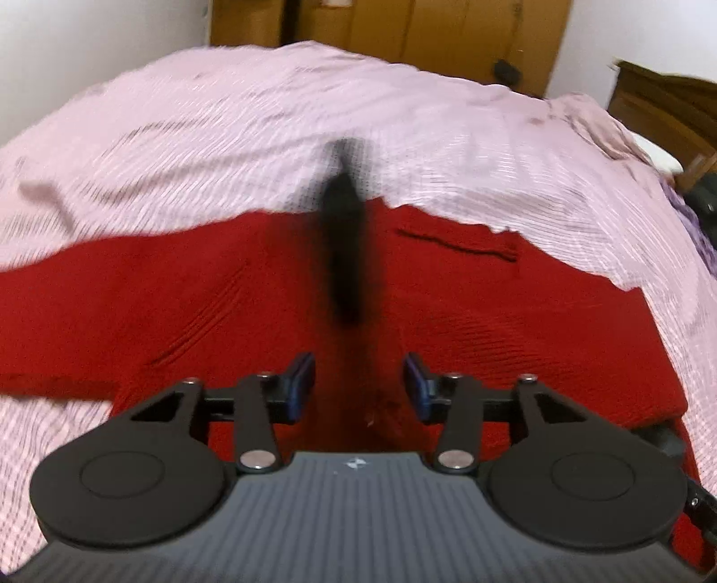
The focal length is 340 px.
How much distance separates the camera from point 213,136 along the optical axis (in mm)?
381

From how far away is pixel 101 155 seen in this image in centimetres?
31.9

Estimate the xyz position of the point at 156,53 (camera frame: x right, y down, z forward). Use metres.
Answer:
(-1.564, -1.769, 1.780)

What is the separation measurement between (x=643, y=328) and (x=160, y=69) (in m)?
1.185

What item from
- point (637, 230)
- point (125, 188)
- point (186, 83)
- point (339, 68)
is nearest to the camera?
point (125, 188)

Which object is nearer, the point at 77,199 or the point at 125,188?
the point at 77,199

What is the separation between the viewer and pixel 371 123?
496mm

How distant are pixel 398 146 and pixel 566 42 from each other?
258.7 centimetres

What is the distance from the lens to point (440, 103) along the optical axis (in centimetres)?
66.8

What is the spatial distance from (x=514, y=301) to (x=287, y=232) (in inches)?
7.64

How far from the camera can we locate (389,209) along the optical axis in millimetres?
305

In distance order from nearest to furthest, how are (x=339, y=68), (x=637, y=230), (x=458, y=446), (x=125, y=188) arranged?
(x=458, y=446) → (x=125, y=188) → (x=637, y=230) → (x=339, y=68)

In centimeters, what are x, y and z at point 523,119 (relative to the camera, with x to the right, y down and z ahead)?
(47.1, -46.7, 80.4)

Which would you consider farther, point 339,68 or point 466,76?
point 466,76

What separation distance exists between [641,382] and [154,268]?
1.261 ft

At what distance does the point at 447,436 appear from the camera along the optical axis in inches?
2.72

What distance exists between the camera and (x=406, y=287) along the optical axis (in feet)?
0.799

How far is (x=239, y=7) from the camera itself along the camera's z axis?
82.36 inches

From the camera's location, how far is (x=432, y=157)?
41.6cm

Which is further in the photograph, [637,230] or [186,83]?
[186,83]

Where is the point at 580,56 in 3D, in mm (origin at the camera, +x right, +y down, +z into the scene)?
(1564, -1599, 1581)

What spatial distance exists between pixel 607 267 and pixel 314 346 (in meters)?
0.354

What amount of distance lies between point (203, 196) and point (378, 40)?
2.421m
